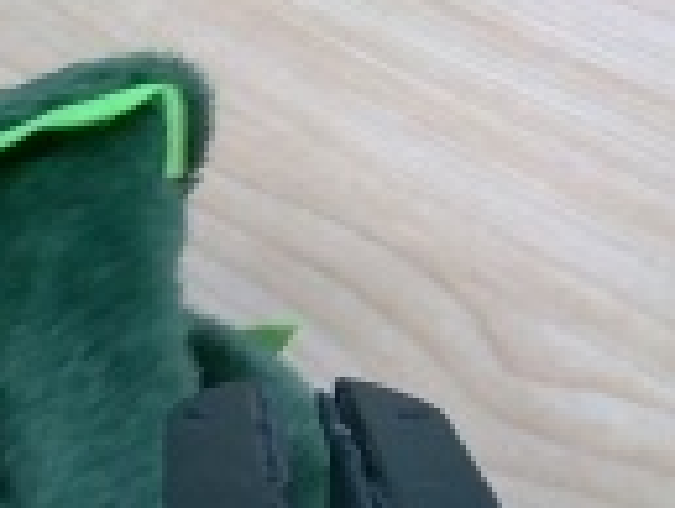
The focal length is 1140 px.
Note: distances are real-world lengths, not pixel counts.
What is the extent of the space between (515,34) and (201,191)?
0.090 m

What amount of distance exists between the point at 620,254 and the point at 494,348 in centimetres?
3.6

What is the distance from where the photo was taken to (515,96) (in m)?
0.282

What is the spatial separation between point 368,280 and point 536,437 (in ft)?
0.169

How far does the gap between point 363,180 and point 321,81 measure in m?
0.038

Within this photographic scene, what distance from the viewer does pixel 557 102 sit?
28.0 centimetres

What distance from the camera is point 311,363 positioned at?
0.756 ft

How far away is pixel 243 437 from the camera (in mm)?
92

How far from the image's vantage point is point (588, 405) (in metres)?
0.220

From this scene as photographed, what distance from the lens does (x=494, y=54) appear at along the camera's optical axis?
0.294 meters

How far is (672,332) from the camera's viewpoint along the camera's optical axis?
9.08 inches

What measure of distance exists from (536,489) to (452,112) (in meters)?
0.105

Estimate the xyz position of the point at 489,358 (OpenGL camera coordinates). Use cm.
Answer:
(2.9, -2.1, -22.9)

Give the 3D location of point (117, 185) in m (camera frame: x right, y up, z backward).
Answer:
(-0.028, 0.008, -0.142)

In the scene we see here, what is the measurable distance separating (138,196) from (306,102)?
15.0 centimetres

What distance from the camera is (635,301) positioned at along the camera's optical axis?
0.777 ft

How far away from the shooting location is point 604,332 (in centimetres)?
23.2

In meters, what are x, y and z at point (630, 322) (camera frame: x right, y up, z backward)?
(0.057, -0.014, -0.233)
